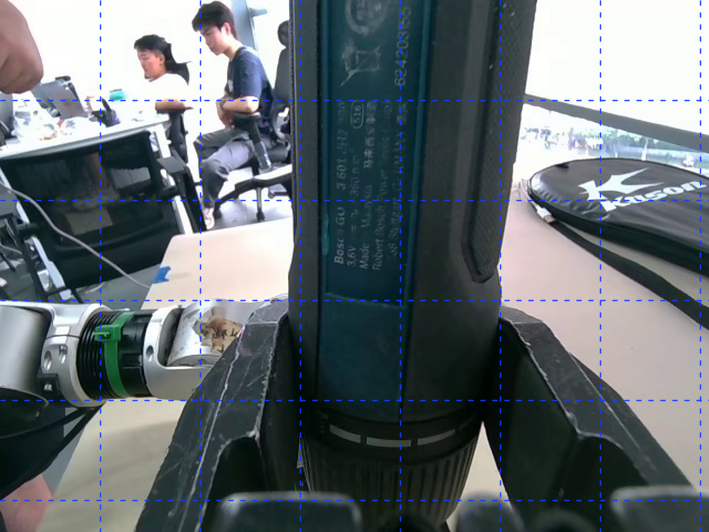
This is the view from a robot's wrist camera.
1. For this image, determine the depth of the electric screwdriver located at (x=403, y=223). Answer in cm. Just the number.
6.2
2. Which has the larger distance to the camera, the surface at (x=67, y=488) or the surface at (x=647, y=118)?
surface at (x=647, y=118)
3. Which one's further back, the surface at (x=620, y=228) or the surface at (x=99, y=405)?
surface at (x=620, y=228)
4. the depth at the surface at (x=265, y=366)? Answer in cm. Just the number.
6.5
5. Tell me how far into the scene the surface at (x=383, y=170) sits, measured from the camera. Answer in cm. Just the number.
6.1
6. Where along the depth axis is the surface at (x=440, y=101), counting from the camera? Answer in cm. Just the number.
5.8
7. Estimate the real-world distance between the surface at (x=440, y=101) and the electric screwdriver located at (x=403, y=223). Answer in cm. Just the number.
1.7
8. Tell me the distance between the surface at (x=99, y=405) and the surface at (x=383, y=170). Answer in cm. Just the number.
34.4
